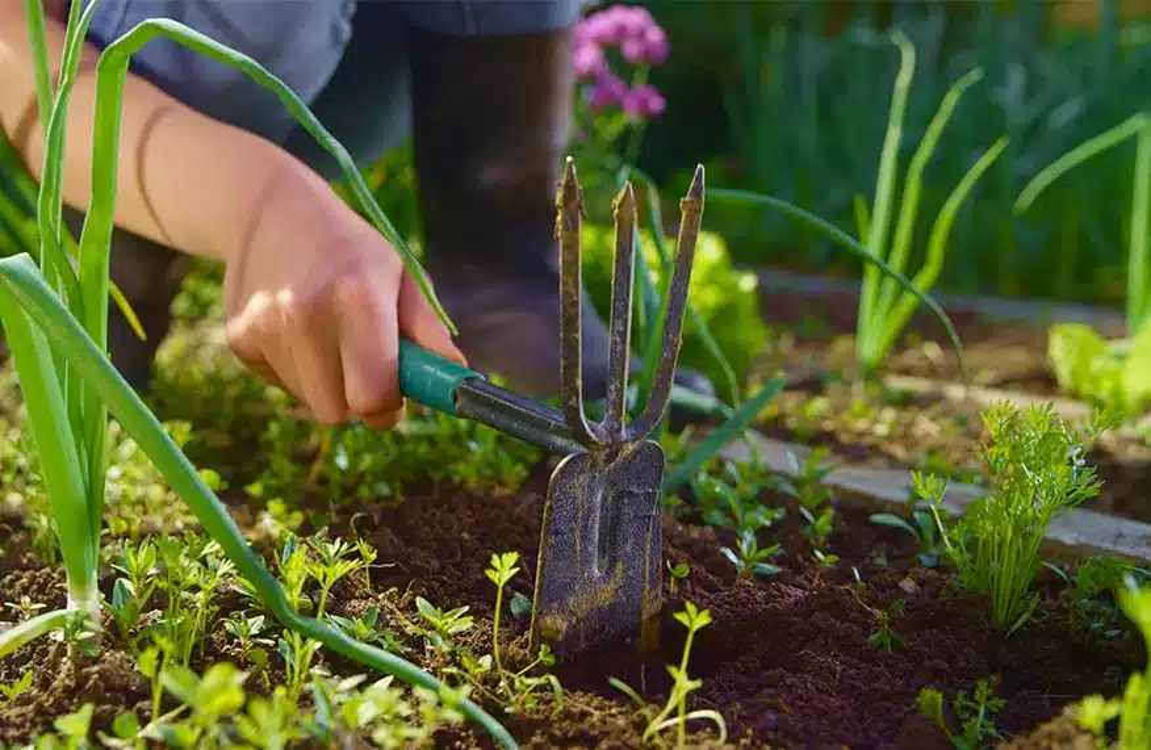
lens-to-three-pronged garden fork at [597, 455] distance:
74.2 cm
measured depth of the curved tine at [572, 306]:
70.7 cm
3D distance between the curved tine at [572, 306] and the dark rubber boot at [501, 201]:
55.7 cm
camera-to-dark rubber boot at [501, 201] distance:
125.3 cm
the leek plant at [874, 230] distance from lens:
118.6 cm
